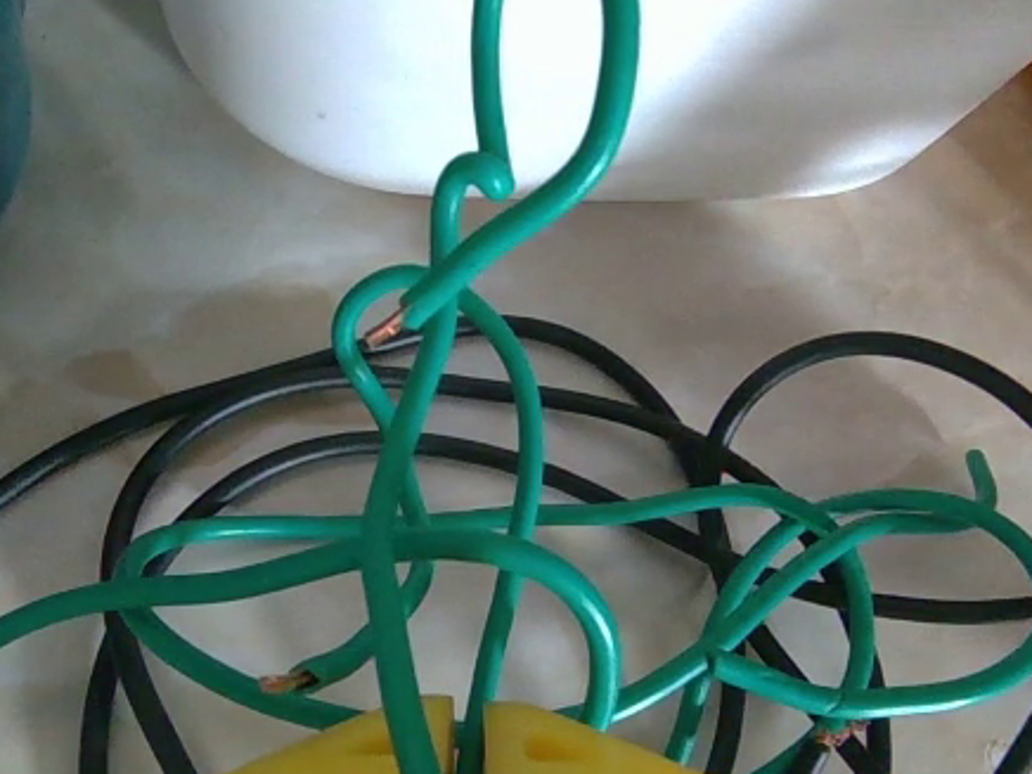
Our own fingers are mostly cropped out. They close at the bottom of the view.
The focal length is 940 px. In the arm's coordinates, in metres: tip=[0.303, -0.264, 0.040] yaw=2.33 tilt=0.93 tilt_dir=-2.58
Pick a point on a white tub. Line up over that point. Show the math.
White tub: at (713, 27)
Spot straight below the gripper: (413, 771)
Error right in the picture ~ 0.023 m
Error up in the picture ~ 0.078 m
Picture right, in the arm's axes = (cos(yaw), sin(yaw)) = (cos(2.33), sin(2.33)) = (-0.688, 0.725)
Picture up, in the arm's axes = (-sin(yaw), cos(yaw)) = (-0.725, -0.688)
Move = error right * picture right + error up * picture up = 0.023 * (-0.688, 0.725) + 0.078 * (-0.725, -0.688) = (-0.072, -0.037) m
New position = tip + move = (0.303, -0.264) + (-0.072, -0.037) = (0.231, -0.301) m
Length of the move = sqrt((-0.072)**2 + (-0.037)**2) = 0.081 m
Lined up already (within 0.02 m)? 0.081 >= 0.02, so no
